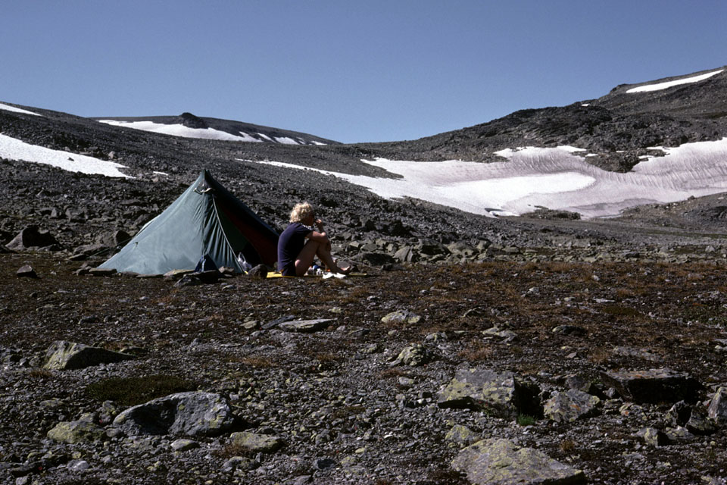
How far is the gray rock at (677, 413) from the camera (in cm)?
521.5
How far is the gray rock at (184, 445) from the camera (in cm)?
509.8
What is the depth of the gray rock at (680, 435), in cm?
493.0
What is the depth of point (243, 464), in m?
4.777
